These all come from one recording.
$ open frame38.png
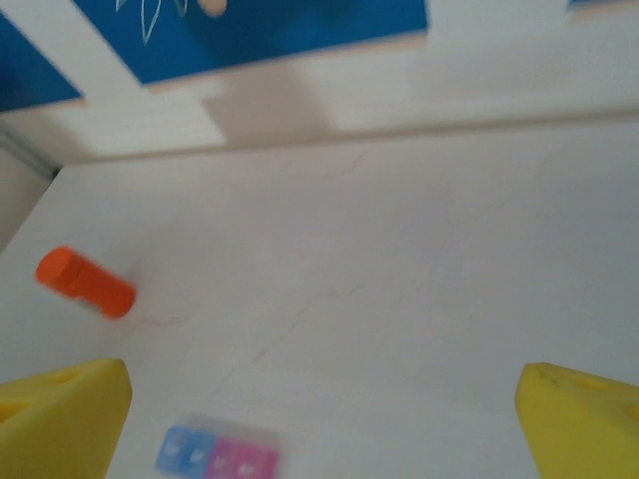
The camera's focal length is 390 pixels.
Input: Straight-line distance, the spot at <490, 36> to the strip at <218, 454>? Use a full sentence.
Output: Going straight from the spot at <490, 36> to the strip at <218, 454> covers 488 mm.
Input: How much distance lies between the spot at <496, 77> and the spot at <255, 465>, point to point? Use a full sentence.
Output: The spot at <496, 77> and the spot at <255, 465> are 466 mm apart.
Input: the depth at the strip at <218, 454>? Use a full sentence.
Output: The distance between the lens and the strip at <218, 454> is 353 mm.
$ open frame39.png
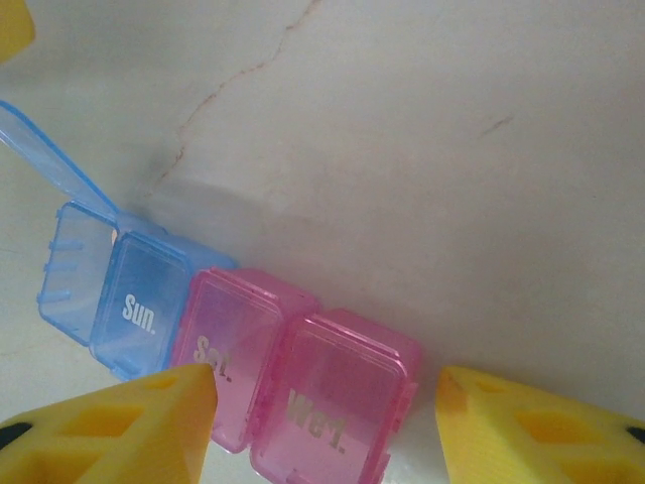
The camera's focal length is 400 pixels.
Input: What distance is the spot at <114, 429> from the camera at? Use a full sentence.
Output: The camera sees the spot at <114, 429> at a depth of 73 mm.
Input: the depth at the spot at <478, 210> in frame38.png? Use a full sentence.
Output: The photo places the spot at <478, 210> in frame38.png at a depth of 422 mm.
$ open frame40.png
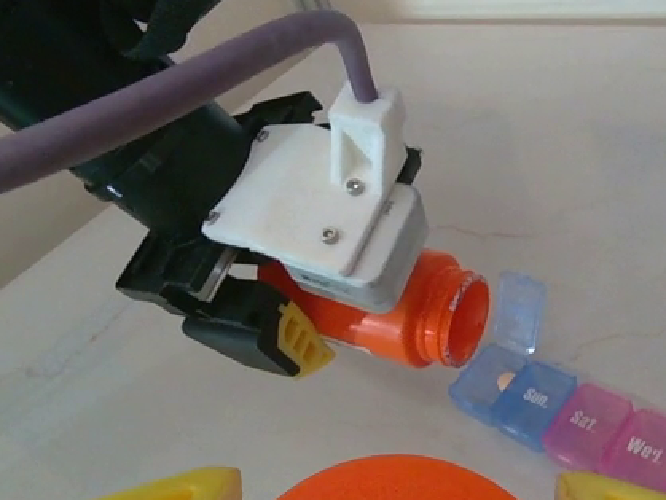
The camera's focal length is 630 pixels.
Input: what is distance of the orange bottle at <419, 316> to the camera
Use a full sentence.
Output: The photo places the orange bottle at <419, 316> at a depth of 255 mm.
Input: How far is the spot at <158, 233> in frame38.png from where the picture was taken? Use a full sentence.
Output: Seen from the camera, the spot at <158, 233> in frame38.png lies at a depth of 583 mm.
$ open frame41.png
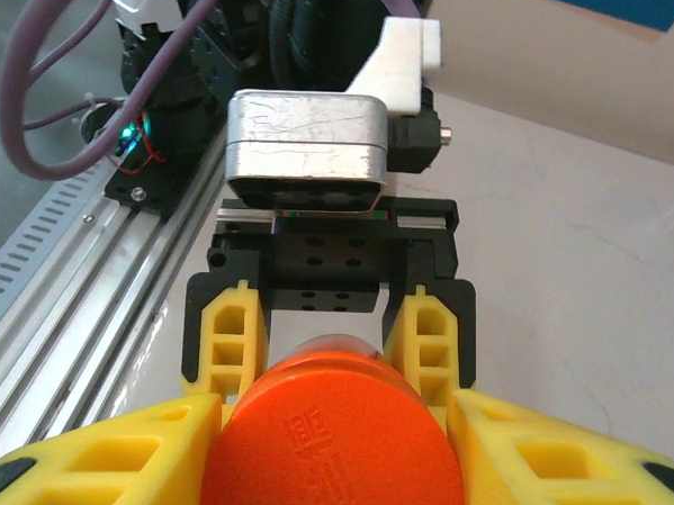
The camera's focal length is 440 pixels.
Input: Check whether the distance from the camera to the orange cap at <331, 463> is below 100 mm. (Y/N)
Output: Y
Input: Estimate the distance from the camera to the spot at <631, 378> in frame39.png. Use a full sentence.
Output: The spot at <631, 378> in frame39.png sits 80 mm from the camera.
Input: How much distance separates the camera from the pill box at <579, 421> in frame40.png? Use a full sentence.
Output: The depth of the pill box at <579, 421> in frame40.png is 269 mm.
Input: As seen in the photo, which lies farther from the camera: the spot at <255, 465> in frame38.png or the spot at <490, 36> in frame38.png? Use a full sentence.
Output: For the spot at <255, 465> in frame38.png versus the spot at <490, 36> in frame38.png, the deeper object is the spot at <490, 36> in frame38.png.
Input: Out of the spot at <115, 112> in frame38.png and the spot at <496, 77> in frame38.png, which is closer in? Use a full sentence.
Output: Looking at the spot at <115, 112> in frame38.png and the spot at <496, 77> in frame38.png, what sits nearer the lens is the spot at <496, 77> in frame38.png.
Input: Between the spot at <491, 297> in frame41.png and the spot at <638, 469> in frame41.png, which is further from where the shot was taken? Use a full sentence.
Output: As for the spot at <638, 469> in frame41.png and the spot at <491, 297> in frame41.png, the farther away is the spot at <491, 297> in frame41.png.
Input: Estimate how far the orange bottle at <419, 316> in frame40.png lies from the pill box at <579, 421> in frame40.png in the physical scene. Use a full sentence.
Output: The vector from the pill box at <579, 421> in frame40.png to the orange bottle at <419, 316> in frame40.png has a length of 91 mm.
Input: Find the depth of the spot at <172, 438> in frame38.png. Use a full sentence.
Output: The z-distance from the camera to the spot at <172, 438> in frame38.png is 377 mm.
